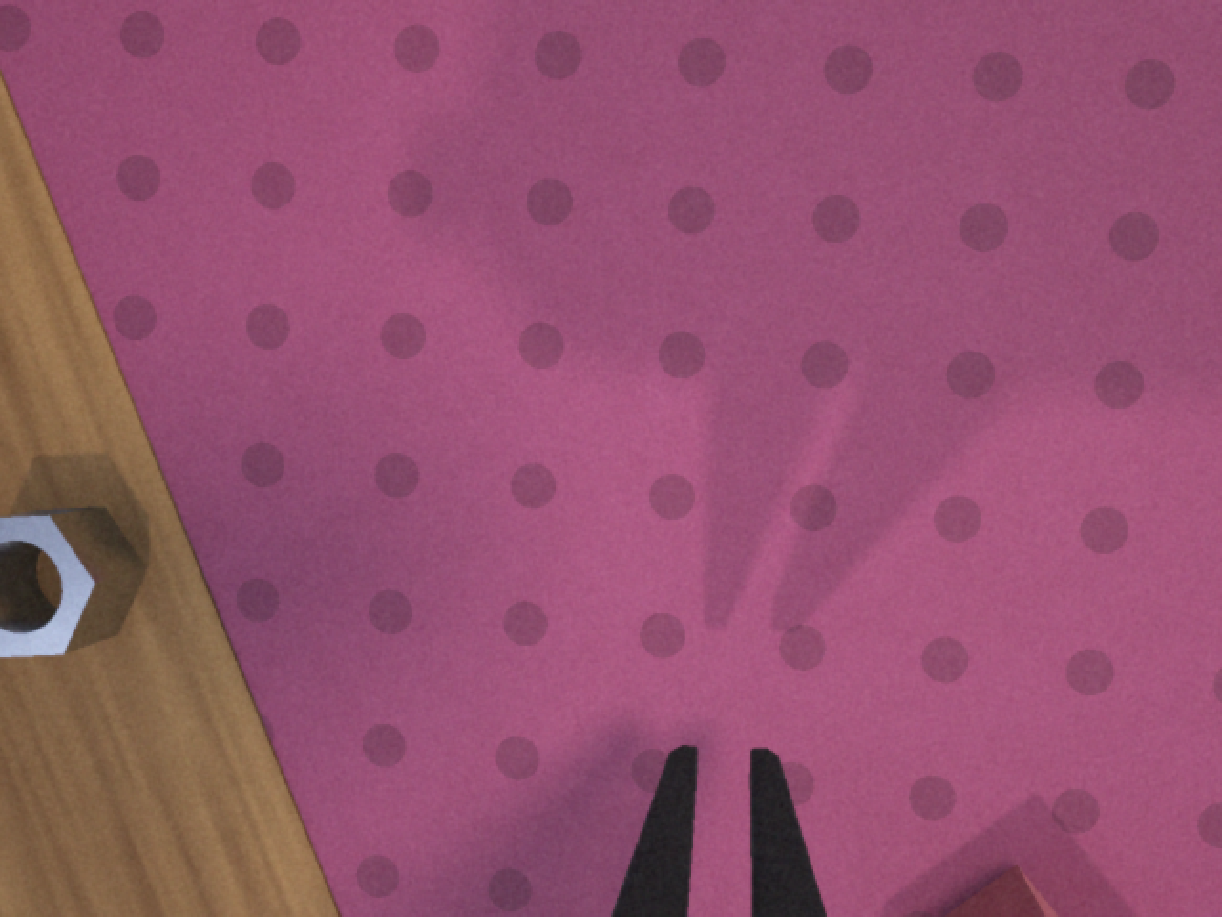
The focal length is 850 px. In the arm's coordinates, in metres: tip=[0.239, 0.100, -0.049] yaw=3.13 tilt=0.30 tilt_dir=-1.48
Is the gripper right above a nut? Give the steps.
Nut: pixel (14, 591)
Spot straight below the gripper: (729, 707)
Offset right in the image ≈ -0.103 m
Offset up in the image ≈ 0.015 m
Image right, in the arm's axes = (cos(yaw), sin(yaw)) = (cos(3.13), sin(3.13)) = (-1.000, 0.012)
Image up, in the arm's axes = (-sin(yaw), cos(yaw)) = (-0.012, -1.000)
Move = offset right × image right + offset up × image up = -0.103 × (-1.000, 0.012) + 0.015 × (-0.012, -1.000) = (0.103, -0.016) m
Target = tip + move = (0.239, 0.100) + (0.103, -0.016) = (0.342, 0.084) m
Length of the move = √(0.103² + (-0.016)²) = 0.104 m
Lined up (within 0.02 m)? 0.104 ≥ 0.02, so no
